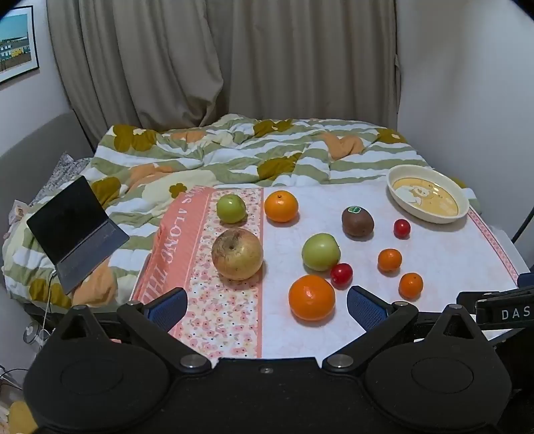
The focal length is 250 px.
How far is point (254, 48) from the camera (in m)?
1.180
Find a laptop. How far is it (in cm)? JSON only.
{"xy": [73, 229], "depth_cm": 71.6}
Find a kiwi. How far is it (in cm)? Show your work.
Position in the image: (356, 220)
Opposite edges: (357, 206), (357, 237)
Size in the image = 237 - 206 = 31 px
Actual size ≈ 5.0 cm
Depth = focal length * actual size / size in the image = 250 * 5.0 / 31 = 40.3 cm
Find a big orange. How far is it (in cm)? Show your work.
Position in the image: (312, 297)
Opposite edges: (288, 297), (335, 297)
Size in the image = 335 - 288 = 47 px
Actual size ≈ 5.7 cm
Depth = focal length * actual size / size in the image = 250 * 5.7 / 47 = 30.3 cm
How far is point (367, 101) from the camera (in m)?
1.411
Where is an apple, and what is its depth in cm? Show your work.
Position in the image: (321, 253)
Opposite edges: (303, 261), (337, 244)
Size in the image = sqrt((337 - 303)^2 + (261 - 244)^2) = 38 px
Actual size ≈ 5.3 cm
Depth = focal length * actual size / size in the image = 250 * 5.3 / 38 = 34.9 cm
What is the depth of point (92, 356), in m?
0.052
